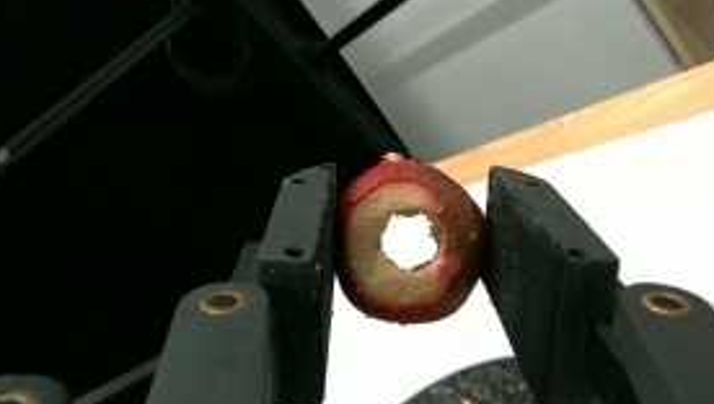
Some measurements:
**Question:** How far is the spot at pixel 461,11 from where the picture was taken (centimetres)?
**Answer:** 162.9 centimetres.

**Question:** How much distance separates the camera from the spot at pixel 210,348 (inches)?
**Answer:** 2.5 inches.

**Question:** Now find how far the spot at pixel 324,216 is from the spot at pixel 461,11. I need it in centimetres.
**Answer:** 166.6 centimetres.

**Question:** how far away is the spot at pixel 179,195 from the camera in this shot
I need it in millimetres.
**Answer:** 1552 millimetres.

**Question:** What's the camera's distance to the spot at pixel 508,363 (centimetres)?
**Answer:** 27.9 centimetres.

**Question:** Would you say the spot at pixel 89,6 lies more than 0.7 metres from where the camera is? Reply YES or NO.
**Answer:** YES.

